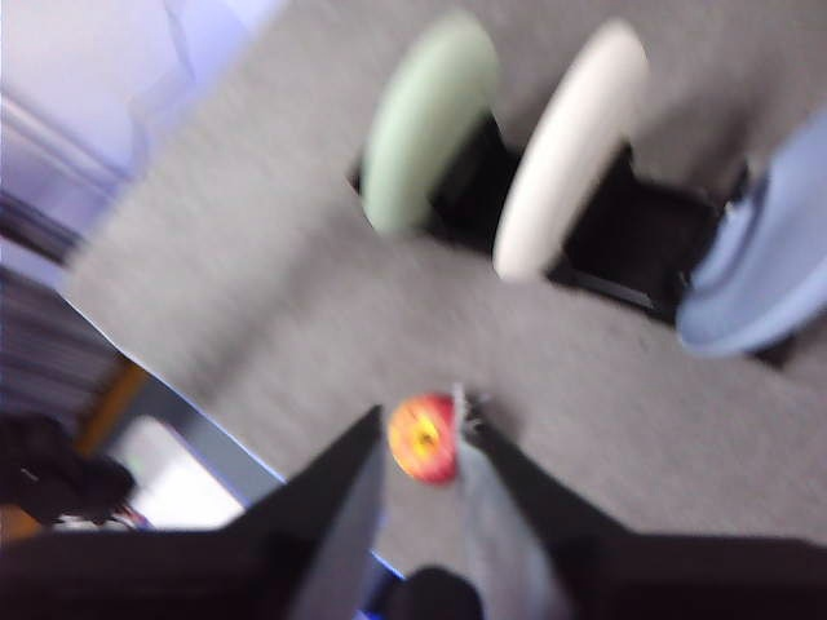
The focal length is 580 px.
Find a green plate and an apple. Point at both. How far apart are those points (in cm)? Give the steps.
Green plate: pixel (427, 124), depth: about 48.1 cm
Apple: pixel (423, 443), depth: about 44.0 cm
Difference across the image: about 25.4 cm
Depth difference = 48.1 - 44.0 = 4.1 cm
Total distance = sqrt(difference across the image^2 + depth difference^2) = sqrt(25.4^2 + 4.1^2) = 25.7 cm
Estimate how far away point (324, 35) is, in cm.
83.3
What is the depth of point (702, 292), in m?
0.440
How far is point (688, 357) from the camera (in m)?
0.447
